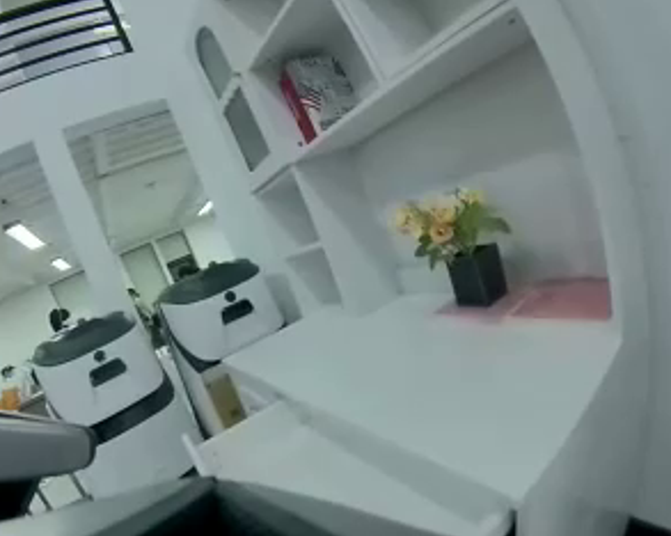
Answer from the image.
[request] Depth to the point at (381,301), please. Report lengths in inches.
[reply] Approx. 46.1 in
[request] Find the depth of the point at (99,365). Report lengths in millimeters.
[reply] Approx. 1171 mm
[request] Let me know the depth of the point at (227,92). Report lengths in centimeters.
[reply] Approx. 109.9 cm
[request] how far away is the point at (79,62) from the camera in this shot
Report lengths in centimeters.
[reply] Approx. 196.4 cm
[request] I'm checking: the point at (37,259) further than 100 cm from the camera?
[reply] Yes
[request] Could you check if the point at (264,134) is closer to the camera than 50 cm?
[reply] No
